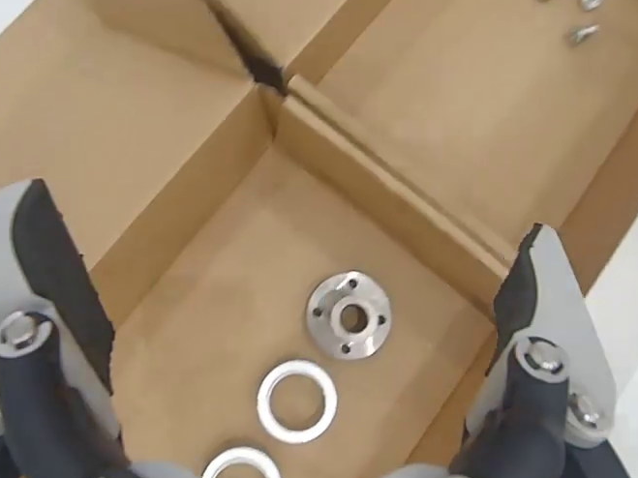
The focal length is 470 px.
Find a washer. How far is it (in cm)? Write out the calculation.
Pixel: (348, 309)
Opposite edges: (324, 280), (375, 351)
Span in the image = sqrt((375 - 324)**2 + (351 - 280)**2) = 87 px
Physical span ~ 5.6 cm
Distance = focal length * physical span / span in the image = 470 * 5.6 / 87 = 30.3 cm
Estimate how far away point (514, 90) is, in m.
0.34
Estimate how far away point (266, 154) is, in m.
0.32
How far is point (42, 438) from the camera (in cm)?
6.5
